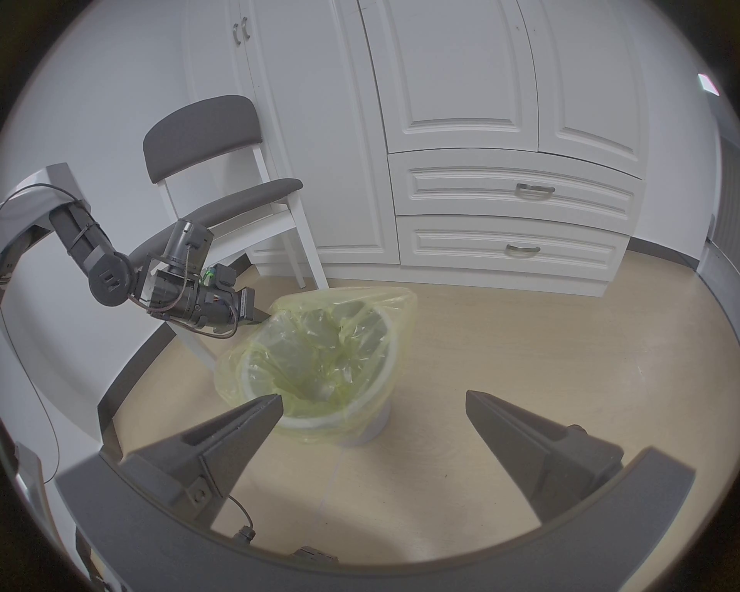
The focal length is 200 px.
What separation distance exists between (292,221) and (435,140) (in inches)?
16.18

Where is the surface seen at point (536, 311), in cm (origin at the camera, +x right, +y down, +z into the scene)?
(53.3, 4.8, 52.2)

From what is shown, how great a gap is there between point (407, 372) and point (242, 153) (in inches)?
36.47

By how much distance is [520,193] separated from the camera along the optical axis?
0.418m

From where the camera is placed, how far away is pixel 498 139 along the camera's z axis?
0.361 metres

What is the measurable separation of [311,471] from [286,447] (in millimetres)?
80

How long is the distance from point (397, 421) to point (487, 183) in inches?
24.34

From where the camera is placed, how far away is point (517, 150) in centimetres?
35.6

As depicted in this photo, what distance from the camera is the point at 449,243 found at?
0.595 m

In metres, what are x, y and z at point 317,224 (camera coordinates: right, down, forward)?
(-0.194, -0.264, 0.704)

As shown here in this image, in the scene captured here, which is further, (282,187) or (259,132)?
(259,132)

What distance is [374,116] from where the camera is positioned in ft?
1.375

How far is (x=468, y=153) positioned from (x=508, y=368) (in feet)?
1.786

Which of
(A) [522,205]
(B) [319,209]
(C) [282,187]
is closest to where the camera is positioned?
(C) [282,187]

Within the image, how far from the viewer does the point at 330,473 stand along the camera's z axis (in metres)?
0.309

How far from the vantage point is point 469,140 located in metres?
0.390

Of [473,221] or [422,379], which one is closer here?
[422,379]

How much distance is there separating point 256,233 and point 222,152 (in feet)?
1.415

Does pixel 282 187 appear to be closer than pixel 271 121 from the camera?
Yes

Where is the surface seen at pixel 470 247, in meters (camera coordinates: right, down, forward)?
(0.316, -0.152, 0.576)

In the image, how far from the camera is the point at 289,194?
0.343m

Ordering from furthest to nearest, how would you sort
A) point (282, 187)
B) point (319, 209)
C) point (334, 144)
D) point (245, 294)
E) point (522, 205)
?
point (319, 209), point (334, 144), point (522, 205), point (282, 187), point (245, 294)

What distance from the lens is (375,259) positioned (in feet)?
2.391
